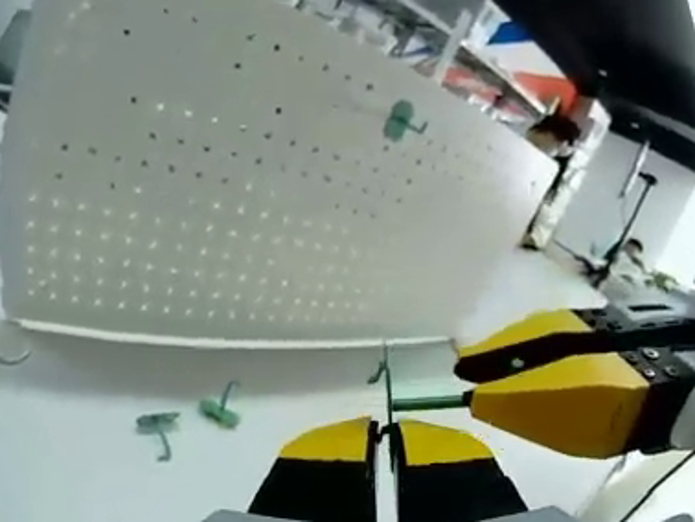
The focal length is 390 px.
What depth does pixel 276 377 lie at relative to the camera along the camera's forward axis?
449 millimetres

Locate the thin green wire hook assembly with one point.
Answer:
[385, 375]

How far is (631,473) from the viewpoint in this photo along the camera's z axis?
476 millimetres

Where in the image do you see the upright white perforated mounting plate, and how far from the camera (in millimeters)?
(225, 182), 348 millimeters

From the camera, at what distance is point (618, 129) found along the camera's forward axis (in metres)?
4.351

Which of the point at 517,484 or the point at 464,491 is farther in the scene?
the point at 517,484

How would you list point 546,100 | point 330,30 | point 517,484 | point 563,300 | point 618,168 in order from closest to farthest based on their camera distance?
1. point 330,30
2. point 517,484
3. point 563,300
4. point 546,100
5. point 618,168

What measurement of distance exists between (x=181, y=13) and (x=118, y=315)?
11.82 inches

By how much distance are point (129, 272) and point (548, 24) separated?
4078 mm

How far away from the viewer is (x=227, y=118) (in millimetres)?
314

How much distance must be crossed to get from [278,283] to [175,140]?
202mm

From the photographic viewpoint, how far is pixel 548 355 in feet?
0.364

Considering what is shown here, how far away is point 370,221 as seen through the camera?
1.492ft

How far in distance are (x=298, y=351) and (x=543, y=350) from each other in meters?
0.428

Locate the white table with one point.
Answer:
[4, 449]

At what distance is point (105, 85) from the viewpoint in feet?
0.811

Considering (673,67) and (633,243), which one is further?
(633,243)

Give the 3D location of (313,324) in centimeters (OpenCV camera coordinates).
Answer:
(-4.5, 8.3, 50.6)

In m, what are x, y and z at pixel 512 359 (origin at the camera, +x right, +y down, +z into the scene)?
(0.051, 0.031, 0.111)

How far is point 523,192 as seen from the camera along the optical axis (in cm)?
56.9
